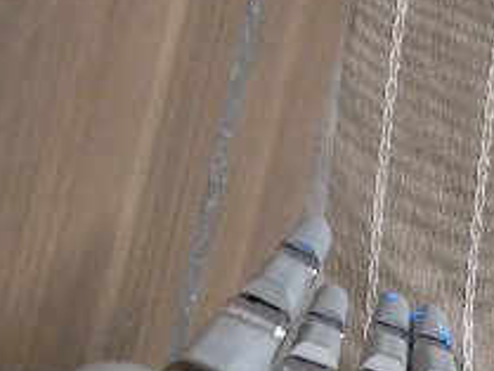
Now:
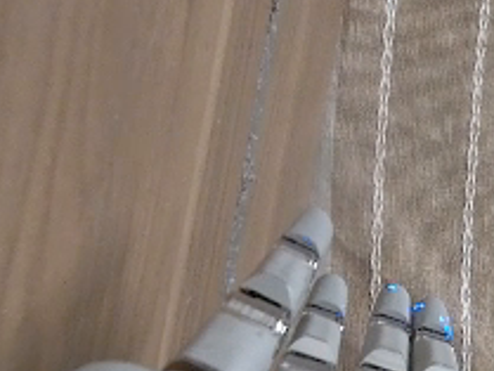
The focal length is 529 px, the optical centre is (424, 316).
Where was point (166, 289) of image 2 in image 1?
[87, 318]
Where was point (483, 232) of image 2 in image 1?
[491, 248]
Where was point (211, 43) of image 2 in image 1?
[158, 17]
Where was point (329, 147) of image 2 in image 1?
[328, 149]
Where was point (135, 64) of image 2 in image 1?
[22, 31]
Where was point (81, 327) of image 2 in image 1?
out of view
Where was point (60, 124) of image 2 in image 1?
out of view
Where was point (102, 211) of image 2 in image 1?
out of view
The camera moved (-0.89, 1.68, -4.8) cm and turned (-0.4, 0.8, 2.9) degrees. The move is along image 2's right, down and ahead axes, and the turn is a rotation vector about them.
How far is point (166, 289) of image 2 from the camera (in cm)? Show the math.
Match in image 1: (87, 318)
Lens distortion: small
Without the rotation = (87, 318) rotated by (0.4, -0.8, -2.9) degrees = (77, 332)
Disparity in x = 77 - 166 = -89 px
Pixels from centre = 77 - 424 = -347 px
Depth = (focal length · move right - pixels from centre · move ahead) / disparity = (529 · (-0.89) - (-347) · (-4.8)) / (-89) = (-470.81 - 1665.6) / (-89) = -2136.41 / (-89) = 24.0 cm
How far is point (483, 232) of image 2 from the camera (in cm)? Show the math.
Match in image 1: (491, 248)
Lens distortion: small, but non-square pixels can throw off triangulation
Estimated depth ≈ 60.3 cm
